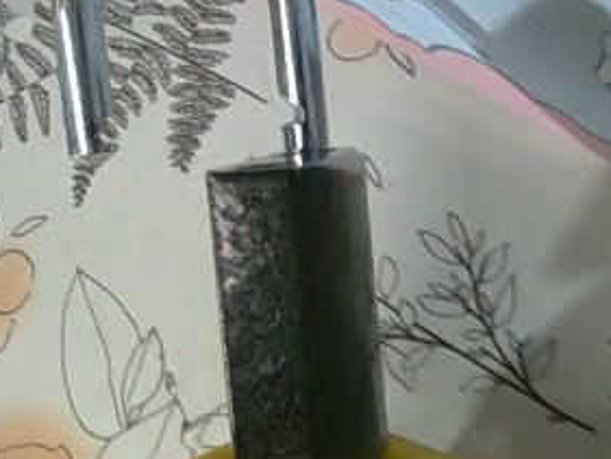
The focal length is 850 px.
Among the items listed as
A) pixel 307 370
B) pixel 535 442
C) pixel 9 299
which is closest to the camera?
pixel 307 370

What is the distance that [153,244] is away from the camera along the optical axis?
126 millimetres

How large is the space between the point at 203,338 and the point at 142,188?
27 millimetres

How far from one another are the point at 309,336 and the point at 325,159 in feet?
0.05

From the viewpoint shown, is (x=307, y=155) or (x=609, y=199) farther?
(x=609, y=199)

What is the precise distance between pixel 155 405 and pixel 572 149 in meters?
0.07

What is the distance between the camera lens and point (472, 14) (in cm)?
8.4

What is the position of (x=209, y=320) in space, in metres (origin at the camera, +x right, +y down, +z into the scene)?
(-0.013, 0.012, 0.118)

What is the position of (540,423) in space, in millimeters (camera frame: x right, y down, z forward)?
(26, 21, 97)

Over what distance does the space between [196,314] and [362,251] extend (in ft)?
0.17

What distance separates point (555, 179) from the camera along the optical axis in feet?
0.34

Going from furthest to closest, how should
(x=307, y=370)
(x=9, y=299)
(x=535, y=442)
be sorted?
(x=9, y=299)
(x=535, y=442)
(x=307, y=370)

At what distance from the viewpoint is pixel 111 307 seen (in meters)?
0.13

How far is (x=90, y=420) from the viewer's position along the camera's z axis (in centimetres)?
12.2

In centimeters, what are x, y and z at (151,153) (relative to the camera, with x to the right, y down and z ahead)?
(-2.4, -1.2, 13.2)

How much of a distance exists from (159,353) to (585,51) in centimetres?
7.1

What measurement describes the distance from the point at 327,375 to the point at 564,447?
1.62 inches

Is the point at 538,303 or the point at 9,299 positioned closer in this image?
the point at 538,303

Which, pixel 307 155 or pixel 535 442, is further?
pixel 535 442

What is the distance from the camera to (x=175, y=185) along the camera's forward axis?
12.8cm

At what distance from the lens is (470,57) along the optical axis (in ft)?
0.33

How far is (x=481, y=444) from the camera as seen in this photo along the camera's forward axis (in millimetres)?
99

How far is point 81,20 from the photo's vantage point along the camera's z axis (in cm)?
7.5
